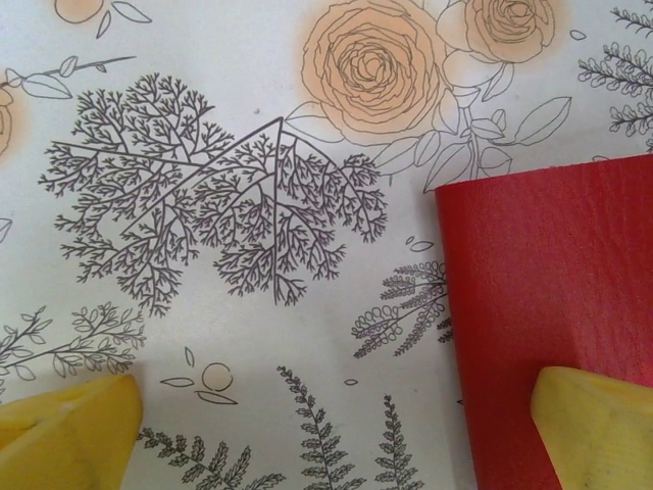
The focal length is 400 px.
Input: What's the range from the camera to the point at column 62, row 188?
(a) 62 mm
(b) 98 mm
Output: b
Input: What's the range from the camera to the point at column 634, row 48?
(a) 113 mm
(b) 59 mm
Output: a
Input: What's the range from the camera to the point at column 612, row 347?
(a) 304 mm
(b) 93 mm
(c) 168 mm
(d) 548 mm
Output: b
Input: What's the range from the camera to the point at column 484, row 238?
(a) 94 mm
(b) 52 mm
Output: a
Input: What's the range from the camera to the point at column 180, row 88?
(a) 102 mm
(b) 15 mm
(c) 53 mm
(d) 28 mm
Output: a
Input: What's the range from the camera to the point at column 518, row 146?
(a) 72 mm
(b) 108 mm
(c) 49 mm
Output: b
